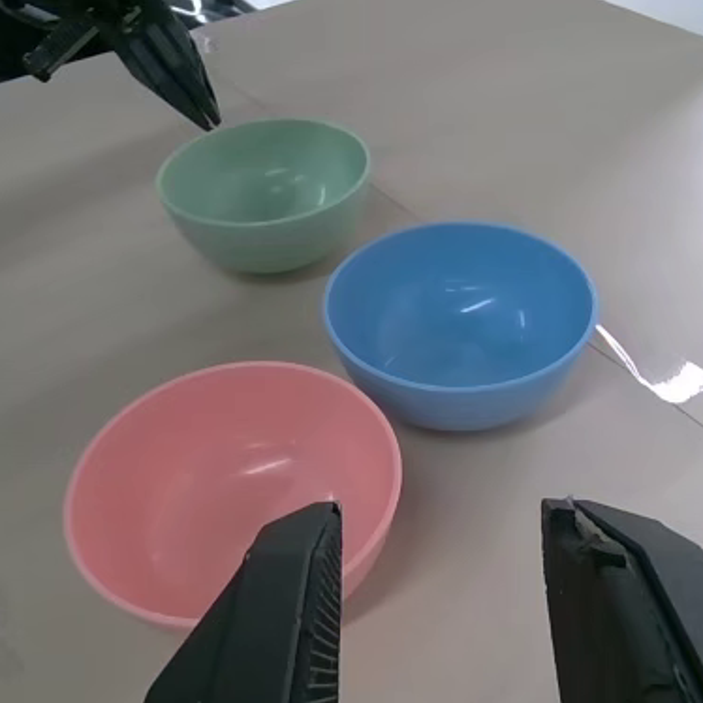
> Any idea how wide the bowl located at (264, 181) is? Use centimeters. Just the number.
12.0
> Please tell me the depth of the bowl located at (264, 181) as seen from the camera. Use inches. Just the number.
19.8
